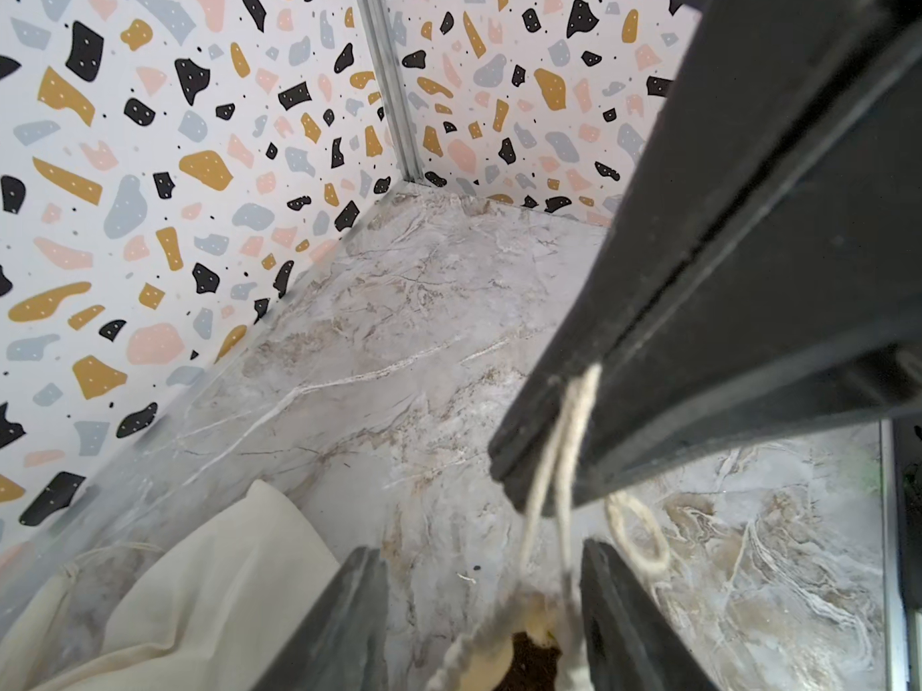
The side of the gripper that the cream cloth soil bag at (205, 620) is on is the left.
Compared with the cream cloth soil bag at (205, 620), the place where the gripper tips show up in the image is higher.
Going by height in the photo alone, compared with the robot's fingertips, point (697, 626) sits lower.
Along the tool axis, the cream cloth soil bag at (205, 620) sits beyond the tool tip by 126mm.
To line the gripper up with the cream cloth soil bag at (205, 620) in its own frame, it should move 195mm to the left and 233mm down.
